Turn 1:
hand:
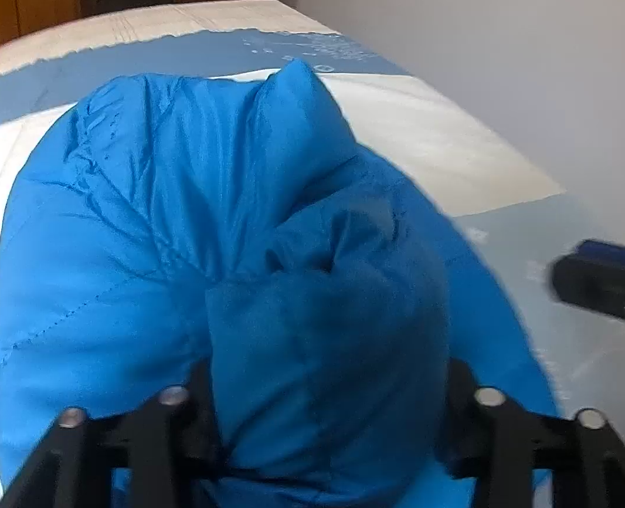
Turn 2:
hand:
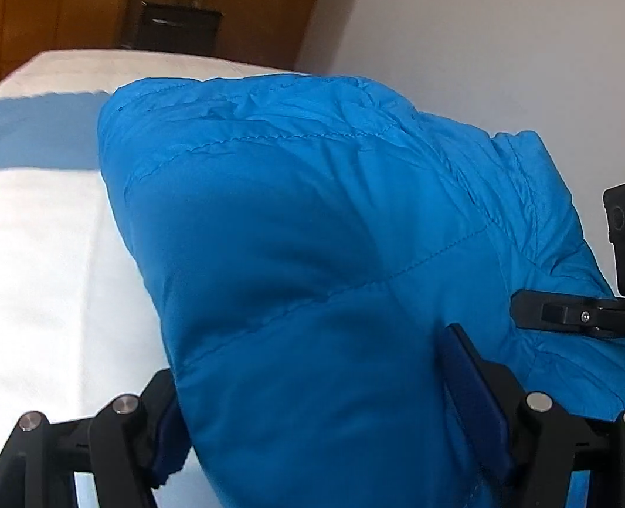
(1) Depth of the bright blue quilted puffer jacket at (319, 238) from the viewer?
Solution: 10.9 centimetres
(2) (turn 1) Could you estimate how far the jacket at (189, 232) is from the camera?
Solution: 13.6 centimetres
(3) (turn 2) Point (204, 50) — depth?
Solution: 154.1 centimetres
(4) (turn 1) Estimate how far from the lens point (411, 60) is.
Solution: 121.4 centimetres
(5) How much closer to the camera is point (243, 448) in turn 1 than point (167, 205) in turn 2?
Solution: 3.2 centimetres
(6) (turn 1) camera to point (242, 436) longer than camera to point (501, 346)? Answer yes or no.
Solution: no
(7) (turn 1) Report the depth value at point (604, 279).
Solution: 10.6 centimetres
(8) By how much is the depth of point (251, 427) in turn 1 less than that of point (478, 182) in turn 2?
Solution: 8.7 centimetres
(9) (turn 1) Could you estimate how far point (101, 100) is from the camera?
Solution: 17.0 centimetres
